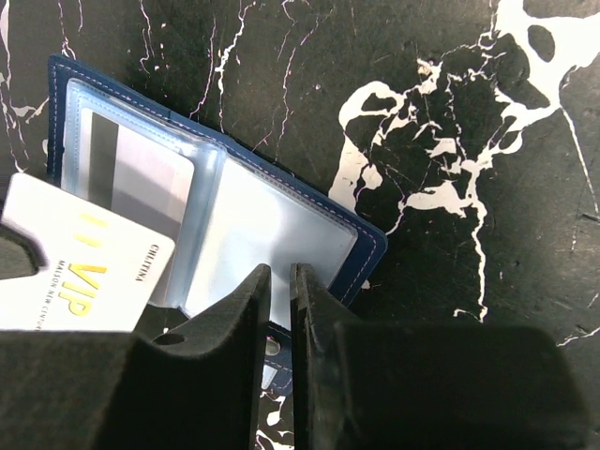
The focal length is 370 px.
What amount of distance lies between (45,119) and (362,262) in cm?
18.6

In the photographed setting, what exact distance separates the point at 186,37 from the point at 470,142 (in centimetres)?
11.1

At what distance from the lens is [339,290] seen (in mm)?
148

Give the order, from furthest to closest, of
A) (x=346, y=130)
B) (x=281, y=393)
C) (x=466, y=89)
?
(x=281, y=393)
(x=346, y=130)
(x=466, y=89)

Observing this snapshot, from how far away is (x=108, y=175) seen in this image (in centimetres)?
15.9

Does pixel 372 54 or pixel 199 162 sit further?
pixel 199 162

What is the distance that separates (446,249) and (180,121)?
0.368 feet

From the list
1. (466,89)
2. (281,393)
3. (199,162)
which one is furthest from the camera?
(281,393)

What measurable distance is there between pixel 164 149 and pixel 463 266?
0.12 meters

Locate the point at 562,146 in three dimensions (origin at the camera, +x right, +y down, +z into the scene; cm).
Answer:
(7.2, -2.3, 10.1)

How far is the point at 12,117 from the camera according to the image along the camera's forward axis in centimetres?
21.0

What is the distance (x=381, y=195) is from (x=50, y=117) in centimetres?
15.0

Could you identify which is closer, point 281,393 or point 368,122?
point 368,122

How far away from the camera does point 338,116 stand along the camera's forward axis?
126 millimetres

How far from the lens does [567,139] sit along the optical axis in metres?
0.10

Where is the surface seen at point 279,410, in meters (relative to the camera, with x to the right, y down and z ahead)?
(-0.011, 0.099, 0.200)

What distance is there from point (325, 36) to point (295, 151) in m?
0.04

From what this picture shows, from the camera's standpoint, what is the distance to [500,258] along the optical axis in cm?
11.9

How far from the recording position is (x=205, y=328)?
80 millimetres

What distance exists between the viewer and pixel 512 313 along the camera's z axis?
0.407 feet

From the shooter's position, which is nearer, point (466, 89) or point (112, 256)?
point (466, 89)

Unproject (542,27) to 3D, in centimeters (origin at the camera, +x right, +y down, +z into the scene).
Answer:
(6.2, -5.2, 9.4)

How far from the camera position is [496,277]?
0.400ft
